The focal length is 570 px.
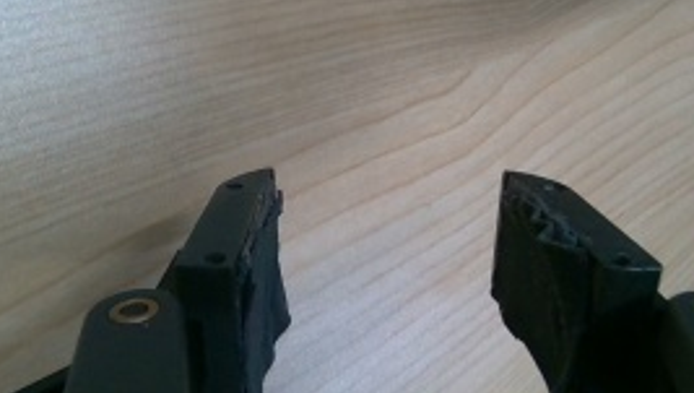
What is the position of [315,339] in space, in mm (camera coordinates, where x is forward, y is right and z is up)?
(136, -8, -35)

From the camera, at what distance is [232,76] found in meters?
0.123

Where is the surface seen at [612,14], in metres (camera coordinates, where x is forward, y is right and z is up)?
(0.206, 0.095, 0.065)

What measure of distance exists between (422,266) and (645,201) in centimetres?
11.7

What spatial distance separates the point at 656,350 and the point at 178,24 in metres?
0.102

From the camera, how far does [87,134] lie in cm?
10.6

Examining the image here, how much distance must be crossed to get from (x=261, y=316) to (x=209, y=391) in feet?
0.045

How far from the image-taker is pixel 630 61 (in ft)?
0.700

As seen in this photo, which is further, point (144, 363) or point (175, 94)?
point (175, 94)

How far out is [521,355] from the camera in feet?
0.591

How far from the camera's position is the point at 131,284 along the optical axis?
111mm

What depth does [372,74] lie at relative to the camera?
145 millimetres

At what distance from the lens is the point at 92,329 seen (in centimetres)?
6.6

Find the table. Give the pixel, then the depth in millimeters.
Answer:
(42,63), 101 millimeters

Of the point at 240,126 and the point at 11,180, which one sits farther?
the point at 240,126

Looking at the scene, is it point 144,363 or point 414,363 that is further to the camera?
point 414,363

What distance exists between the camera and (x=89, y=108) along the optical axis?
106 mm

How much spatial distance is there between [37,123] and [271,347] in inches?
2.30
